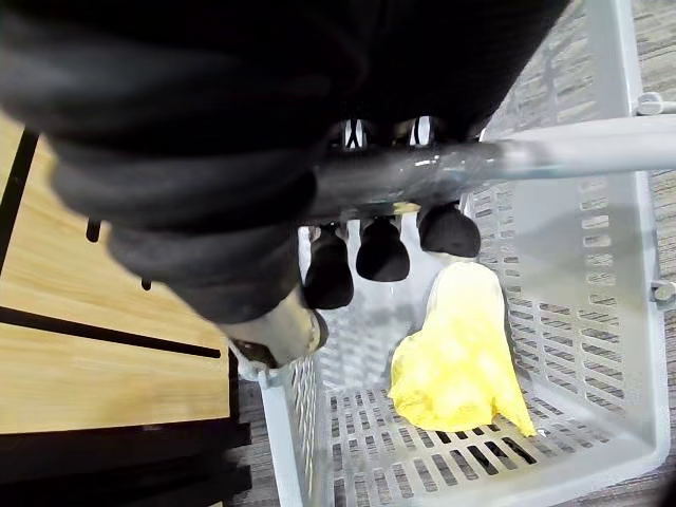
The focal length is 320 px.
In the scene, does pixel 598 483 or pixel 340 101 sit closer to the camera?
pixel 340 101

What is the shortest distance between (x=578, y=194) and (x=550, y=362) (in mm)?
159

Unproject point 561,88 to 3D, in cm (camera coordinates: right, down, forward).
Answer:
(16.7, -12.9, 23.2)

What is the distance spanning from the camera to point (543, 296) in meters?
0.292

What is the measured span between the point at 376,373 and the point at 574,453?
0.186 metres

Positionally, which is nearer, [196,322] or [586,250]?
[586,250]

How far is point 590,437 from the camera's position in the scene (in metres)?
0.259

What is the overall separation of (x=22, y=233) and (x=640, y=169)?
426mm

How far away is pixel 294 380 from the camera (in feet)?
0.699

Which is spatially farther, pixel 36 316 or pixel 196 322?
pixel 196 322

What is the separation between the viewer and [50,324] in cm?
29.7

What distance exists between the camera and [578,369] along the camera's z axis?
27.5 cm

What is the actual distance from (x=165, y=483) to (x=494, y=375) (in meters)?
0.377

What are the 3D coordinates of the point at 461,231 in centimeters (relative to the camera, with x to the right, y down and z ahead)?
(4.7, -1.2, 11.4)

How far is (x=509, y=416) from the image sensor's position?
10.76 inches

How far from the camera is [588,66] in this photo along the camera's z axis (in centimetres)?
20.9

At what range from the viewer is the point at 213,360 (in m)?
0.505
